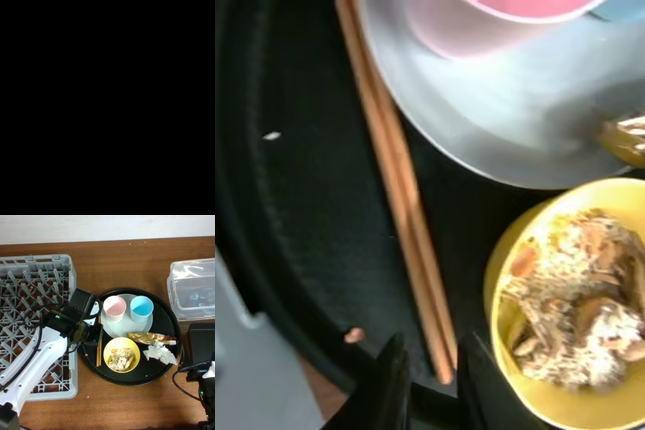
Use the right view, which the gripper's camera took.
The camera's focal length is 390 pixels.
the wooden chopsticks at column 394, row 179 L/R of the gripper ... Left.
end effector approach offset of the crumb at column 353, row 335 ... 85 mm.
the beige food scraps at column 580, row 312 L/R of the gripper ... Right.
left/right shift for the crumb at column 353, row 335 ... Left 43 mm.
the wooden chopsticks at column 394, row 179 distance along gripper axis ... 115 mm.
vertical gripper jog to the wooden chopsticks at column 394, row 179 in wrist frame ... Up 2 mm.
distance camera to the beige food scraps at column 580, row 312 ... 208 mm.
